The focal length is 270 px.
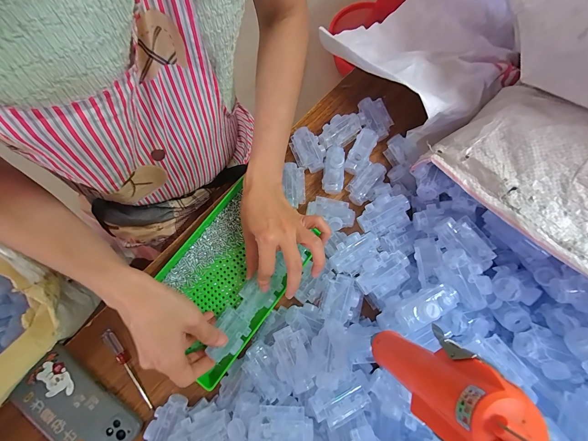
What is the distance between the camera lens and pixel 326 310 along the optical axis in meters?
0.343

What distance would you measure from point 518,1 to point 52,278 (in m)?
0.623

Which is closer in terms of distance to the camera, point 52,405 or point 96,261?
point 96,261

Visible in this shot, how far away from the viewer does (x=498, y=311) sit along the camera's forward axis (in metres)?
0.301

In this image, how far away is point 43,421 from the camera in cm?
32.9

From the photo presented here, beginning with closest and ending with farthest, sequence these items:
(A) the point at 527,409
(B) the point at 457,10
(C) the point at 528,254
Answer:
(A) the point at 527,409 → (C) the point at 528,254 → (B) the point at 457,10

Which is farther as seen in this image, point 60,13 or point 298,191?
point 298,191

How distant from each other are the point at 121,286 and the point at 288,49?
328 millimetres

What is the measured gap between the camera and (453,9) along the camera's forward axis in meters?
0.472

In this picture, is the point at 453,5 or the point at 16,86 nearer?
the point at 16,86

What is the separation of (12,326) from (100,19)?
46.5cm

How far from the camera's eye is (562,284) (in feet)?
0.850

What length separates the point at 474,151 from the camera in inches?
12.28

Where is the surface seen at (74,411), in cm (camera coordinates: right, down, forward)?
(-27.4, 23.8, 33.2)

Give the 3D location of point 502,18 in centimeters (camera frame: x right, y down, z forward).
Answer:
(34.9, -33.9, 44.5)

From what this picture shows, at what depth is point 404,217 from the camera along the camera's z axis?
1.187 feet

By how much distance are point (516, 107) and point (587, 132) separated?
74 mm

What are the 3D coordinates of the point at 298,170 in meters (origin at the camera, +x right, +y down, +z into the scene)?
(0.007, -0.076, 0.403)

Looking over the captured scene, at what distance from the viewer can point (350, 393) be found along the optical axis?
0.962 ft

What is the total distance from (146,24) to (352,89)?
0.338 meters

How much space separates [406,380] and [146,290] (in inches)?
9.76

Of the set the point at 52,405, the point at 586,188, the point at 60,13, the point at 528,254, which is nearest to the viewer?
the point at 60,13

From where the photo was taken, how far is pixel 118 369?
0.368 m
